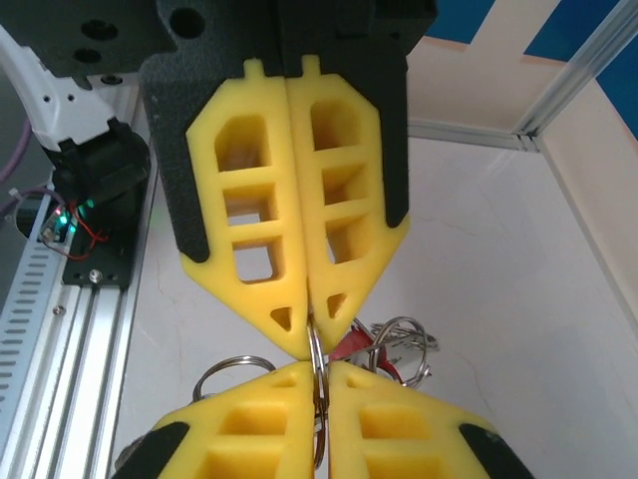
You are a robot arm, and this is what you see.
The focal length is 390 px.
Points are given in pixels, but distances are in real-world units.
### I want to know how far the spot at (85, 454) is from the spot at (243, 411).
Approx. 15.4 in

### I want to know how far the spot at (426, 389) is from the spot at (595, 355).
Approx. 10.9 in

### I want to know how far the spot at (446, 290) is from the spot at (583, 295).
Approx. 9.4 in

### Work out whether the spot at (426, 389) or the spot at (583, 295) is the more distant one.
The spot at (583, 295)

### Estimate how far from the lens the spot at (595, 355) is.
Approx. 21.6 in

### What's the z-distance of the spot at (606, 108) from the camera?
Approx. 27.2 in

